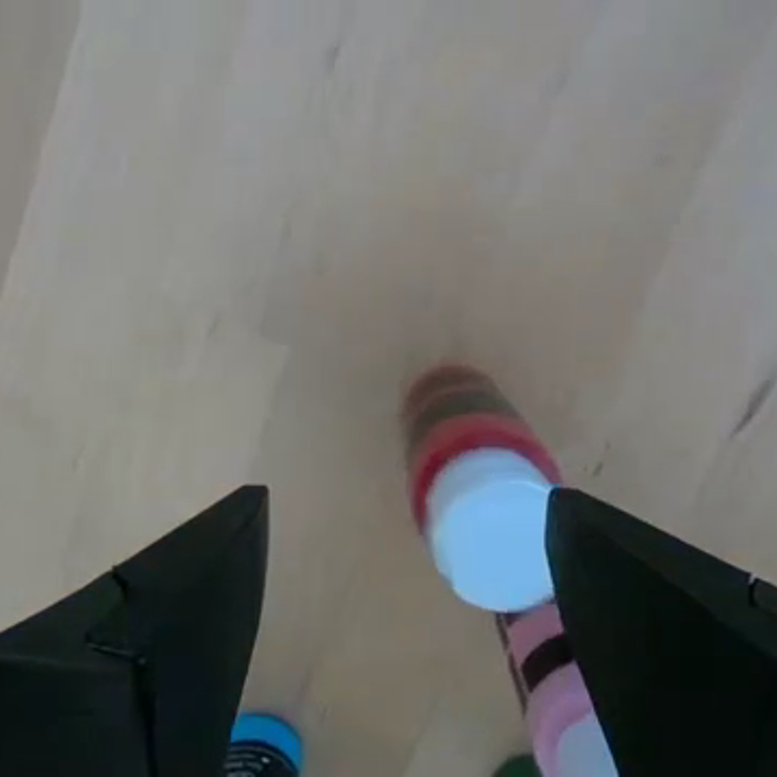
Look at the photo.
Operator: how far forward must the claw go to be level with the white cap at (491, 488)
Robot: 2 cm.
Operator: How much left-right adjustment before the fingers are lined up with the white cap at (491, 488)?
Robot: Right by 2 cm.
